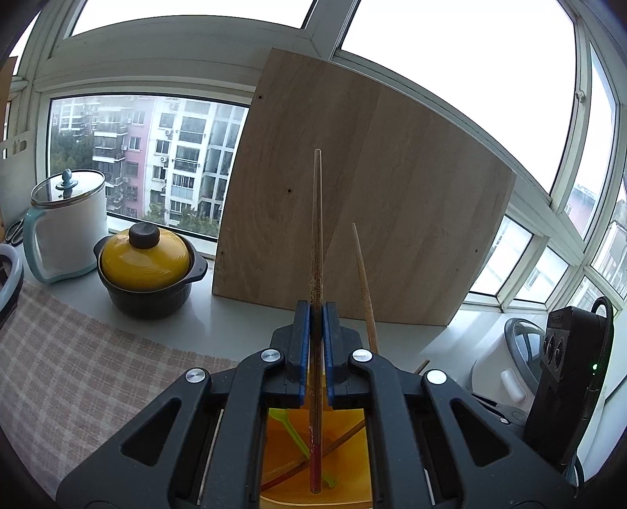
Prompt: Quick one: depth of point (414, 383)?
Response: 0.07 meters

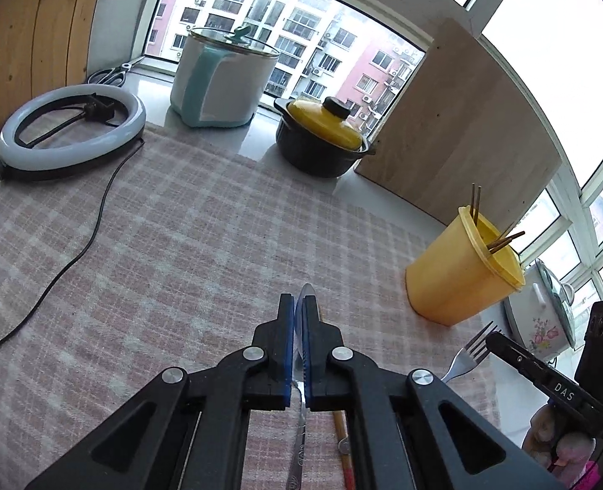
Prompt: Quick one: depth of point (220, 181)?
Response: 0.32 meters

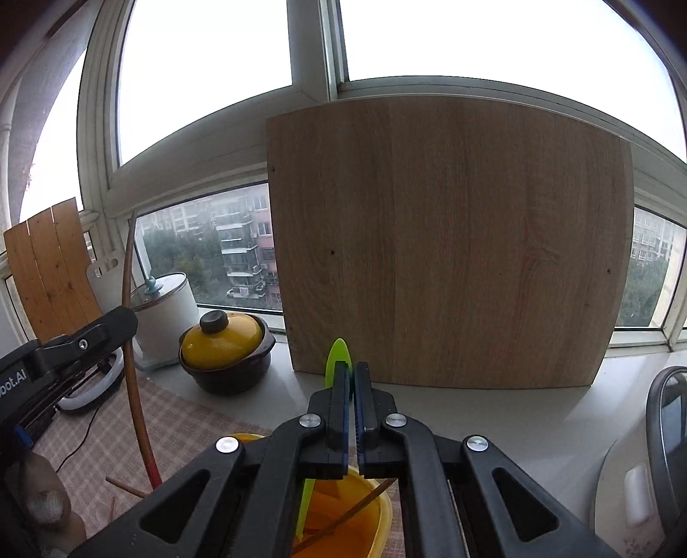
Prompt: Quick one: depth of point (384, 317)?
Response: 0.36 meters

